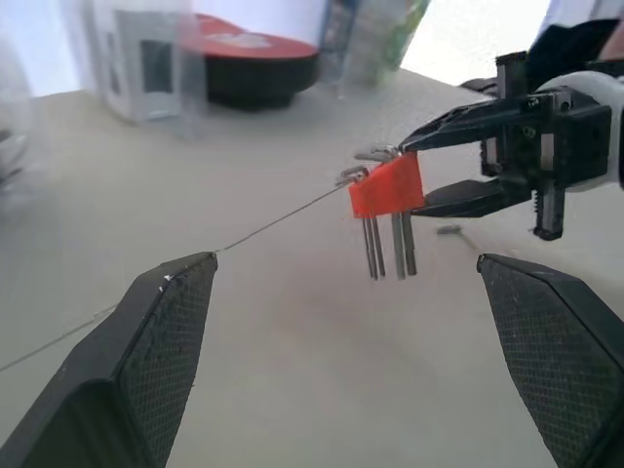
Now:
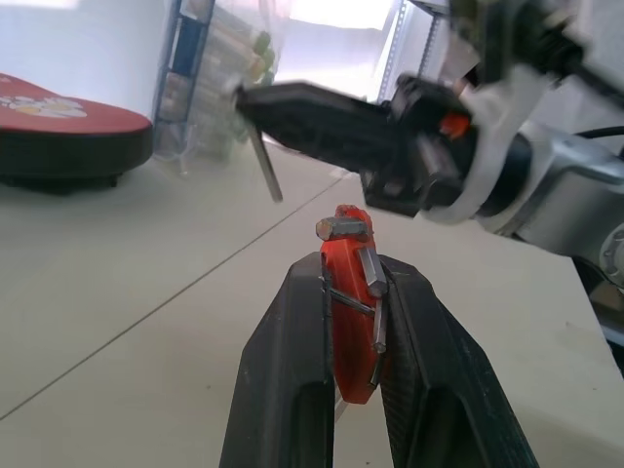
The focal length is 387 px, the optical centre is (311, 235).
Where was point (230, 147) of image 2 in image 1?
[381, 75]
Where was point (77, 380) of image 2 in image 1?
[278, 226]
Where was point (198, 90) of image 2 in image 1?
[358, 21]
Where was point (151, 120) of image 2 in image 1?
[318, 49]
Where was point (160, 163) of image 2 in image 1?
[321, 88]
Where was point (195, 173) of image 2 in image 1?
[350, 97]
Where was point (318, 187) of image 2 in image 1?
hidden
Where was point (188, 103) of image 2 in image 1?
[348, 33]
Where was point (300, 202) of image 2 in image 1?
hidden
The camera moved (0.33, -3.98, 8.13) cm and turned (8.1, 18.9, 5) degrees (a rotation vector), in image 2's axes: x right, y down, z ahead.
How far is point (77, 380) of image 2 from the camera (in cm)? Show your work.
Same point in image 1: (278, 226)
Lens distortion: small
Without the rotation = (278, 226) rotated by (-8.1, -18.9, -5) degrees = (141, 292)
Parallax in y = 292 - 380 = -88 px
Pixels from centre = 292 - 235 = 57 px
Depth = (focal length * move down - pixels from centre * move ahead) / parallax = (387 * (-3.98) - 57 * 8.13) / (-88) = (-1540.26 - 463.41) / (-88) = -2003.67 / (-88) = 22.8 cm
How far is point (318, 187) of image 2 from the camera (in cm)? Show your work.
Same point in image 1: hidden, so can't triangulate
Depth ~ 60.2 cm
